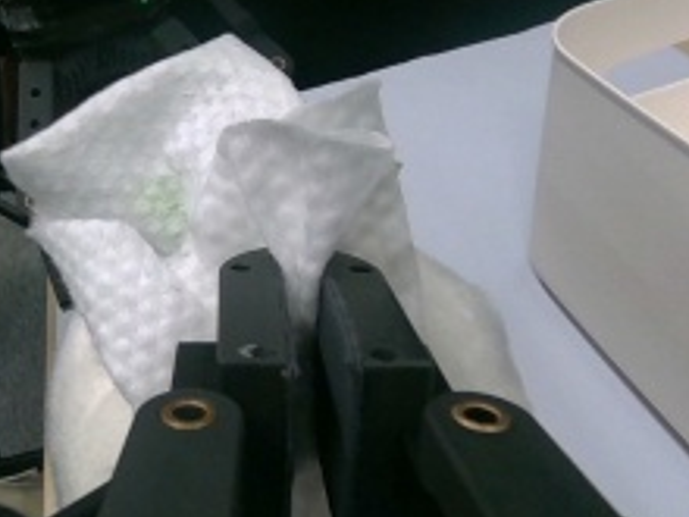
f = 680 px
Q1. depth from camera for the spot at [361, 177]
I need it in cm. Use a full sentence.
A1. The z-distance from the camera to the spot at [361, 177] is 10.6 cm.

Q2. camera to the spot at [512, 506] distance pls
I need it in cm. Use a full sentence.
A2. From where the picture was taken, the spot at [512, 506] is about 6.0 cm away.

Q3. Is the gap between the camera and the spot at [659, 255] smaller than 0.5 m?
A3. yes

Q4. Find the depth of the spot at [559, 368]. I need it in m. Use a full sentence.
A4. Measured from the camera, the spot at [559, 368] is 0.374 m away.

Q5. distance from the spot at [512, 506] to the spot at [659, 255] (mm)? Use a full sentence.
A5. The Euclidean distance from the spot at [512, 506] to the spot at [659, 255] measures 266 mm.

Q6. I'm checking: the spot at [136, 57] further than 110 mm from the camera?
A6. yes

